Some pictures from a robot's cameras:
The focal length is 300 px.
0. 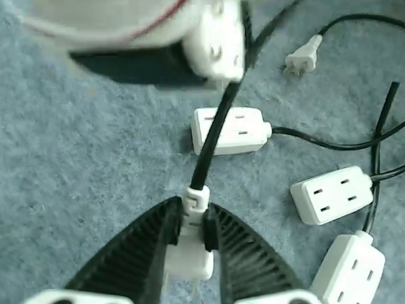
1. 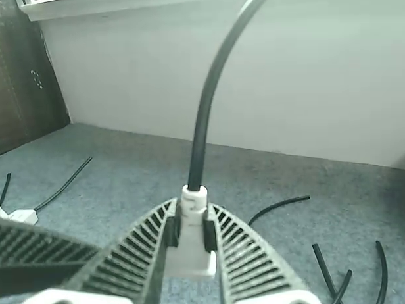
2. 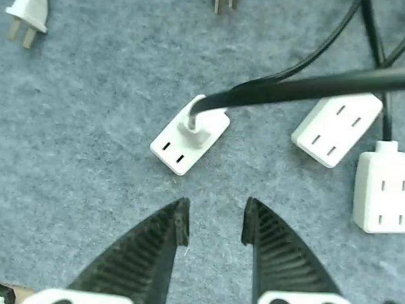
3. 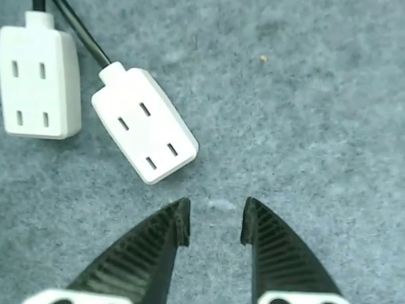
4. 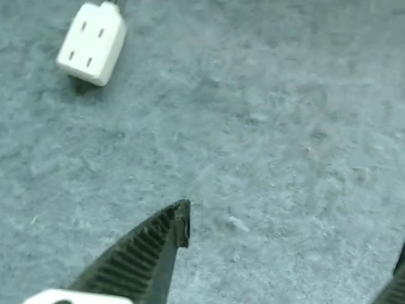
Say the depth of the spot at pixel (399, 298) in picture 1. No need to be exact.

24 centimetres

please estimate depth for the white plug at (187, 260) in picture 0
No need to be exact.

12 centimetres

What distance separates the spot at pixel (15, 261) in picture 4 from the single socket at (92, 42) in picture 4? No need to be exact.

15 centimetres

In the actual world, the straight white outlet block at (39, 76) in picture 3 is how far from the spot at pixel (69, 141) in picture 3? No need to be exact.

4 centimetres

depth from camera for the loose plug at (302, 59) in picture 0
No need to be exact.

23 centimetres

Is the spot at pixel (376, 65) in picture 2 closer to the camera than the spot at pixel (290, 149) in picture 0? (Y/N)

Y

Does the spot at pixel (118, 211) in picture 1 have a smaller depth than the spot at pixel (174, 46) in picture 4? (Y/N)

N

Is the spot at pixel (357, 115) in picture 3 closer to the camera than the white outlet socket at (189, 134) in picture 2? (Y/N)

Y

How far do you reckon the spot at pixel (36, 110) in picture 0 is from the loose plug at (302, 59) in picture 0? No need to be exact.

20 centimetres

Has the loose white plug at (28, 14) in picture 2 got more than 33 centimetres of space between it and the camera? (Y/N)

N

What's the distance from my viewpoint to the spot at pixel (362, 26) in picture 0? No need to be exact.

28 centimetres

